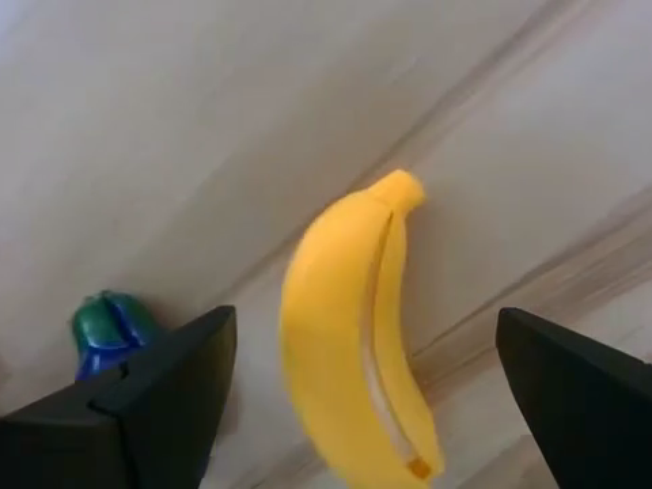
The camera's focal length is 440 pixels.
The extra depth of the green cap at (109, 330) over the yellow banana at (356, 355) is 26 millimetres.
The spot at (611, 436) sits 69 millimetres from the camera.
From where the picture was taken, the spot at (159, 292) is about 152 millimetres away.
Between the spot at (332, 220) and the yellow banana at (356, 355), the distance is 33 millimetres.
The straight-line distance between the green cap at (109, 330) and the spot at (417, 45) is 124 millimetres.
